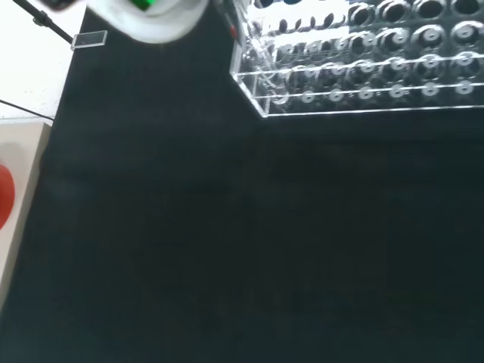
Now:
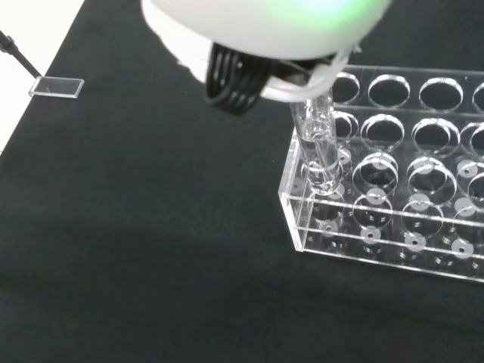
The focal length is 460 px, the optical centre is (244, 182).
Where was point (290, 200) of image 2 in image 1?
[241, 78]
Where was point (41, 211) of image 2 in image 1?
[97, 126]
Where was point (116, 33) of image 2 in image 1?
out of view
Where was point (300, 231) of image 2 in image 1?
[260, 101]
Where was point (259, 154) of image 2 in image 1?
hidden
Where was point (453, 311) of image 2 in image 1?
[362, 133]
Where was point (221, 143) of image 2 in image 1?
[207, 56]
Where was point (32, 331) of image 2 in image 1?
[107, 198]
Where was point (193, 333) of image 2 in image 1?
[204, 180]
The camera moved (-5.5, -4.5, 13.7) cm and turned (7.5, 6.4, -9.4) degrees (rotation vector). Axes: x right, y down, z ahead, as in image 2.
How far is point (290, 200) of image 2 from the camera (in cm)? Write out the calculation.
Same point in image 1: (241, 78)
Lens distortion: small
Without the rotation = (241, 78) rotated by (-7.5, -6.4, 9.4) degrees = (202, 136)
Shift in x = 202 - 290 = -88 px
Pixels from centre = 202 - 244 = -42 px
Depth = (focal length * move right - pixels from centre * move ahead) / shift = (460 * (-5.5) - (-42) * 13.7) / (-88) = (-2530 - (-575.4)) / (-88) = -1954.6 / (-88) = 22.2 cm
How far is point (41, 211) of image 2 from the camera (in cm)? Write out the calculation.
Same point in image 1: (97, 126)
Lens distortion: small
Without the rotation = (97, 126) rotated by (-7.5, -6.4, 9.4) degrees = (47, 157)
Shift in y = 157 - 211 = -54 px
Pixels from centre = 157 - 182 = -25 px
Depth = (focal length * move down - pixels from centre * move ahead) / shift = (460 * (-4.5) - (-25) * 13.7) / (-54) = (-2070 - (-342.5)) / (-54) = -1727.5 / (-54) = 32.0 cm
